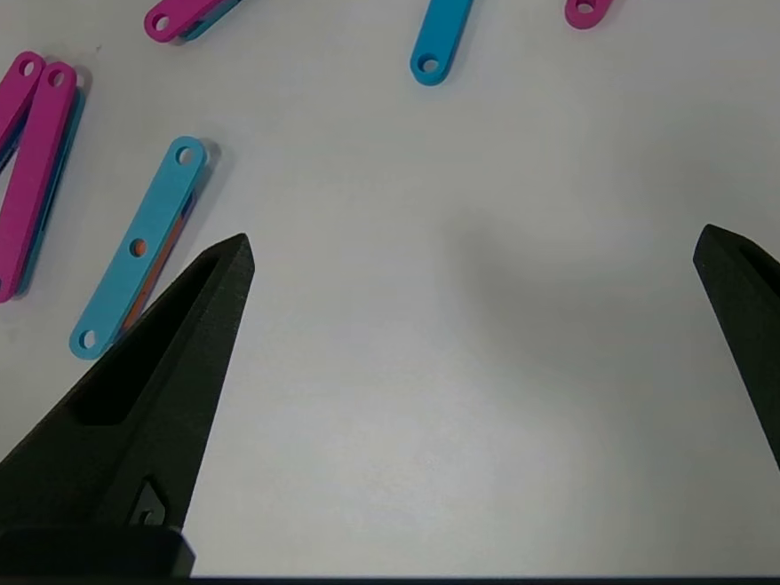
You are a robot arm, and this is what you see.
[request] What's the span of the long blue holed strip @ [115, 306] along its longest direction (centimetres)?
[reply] Estimated 11.7 cm.
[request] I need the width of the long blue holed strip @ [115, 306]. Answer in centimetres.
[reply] I'd put it at 2.3 cm.
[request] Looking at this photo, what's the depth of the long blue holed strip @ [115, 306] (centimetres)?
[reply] That's 27.6 cm.
